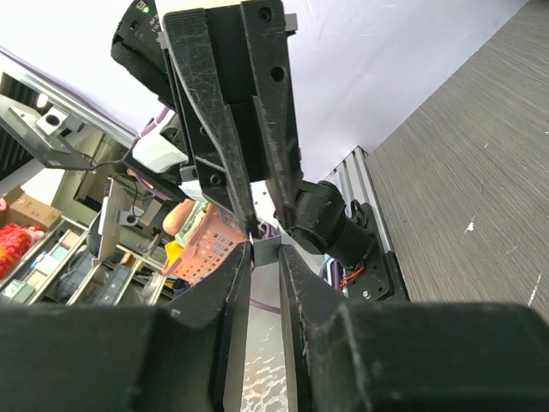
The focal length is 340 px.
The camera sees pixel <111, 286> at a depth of three thousand four hundred forty-two millimetres.
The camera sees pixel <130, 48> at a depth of two hundred fifty-two millimetres.
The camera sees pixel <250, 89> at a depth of one hundred seventy-eight millimetres.
